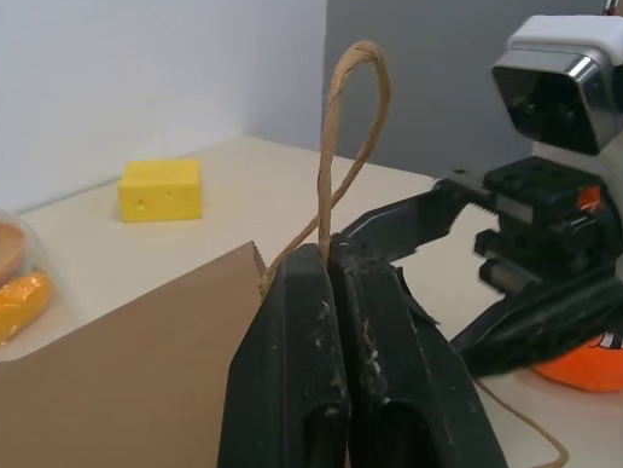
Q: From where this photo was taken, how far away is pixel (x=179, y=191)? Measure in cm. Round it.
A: roughly 56 centimetres
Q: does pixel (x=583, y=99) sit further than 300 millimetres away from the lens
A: nope
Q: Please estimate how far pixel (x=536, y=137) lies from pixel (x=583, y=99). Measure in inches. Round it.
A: roughly 1 inch
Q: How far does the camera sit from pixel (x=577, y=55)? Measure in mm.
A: roughly 158 millimetres
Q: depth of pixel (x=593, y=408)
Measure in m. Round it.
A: roughly 0.33 metres
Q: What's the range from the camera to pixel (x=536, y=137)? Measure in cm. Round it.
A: roughly 18 centimetres
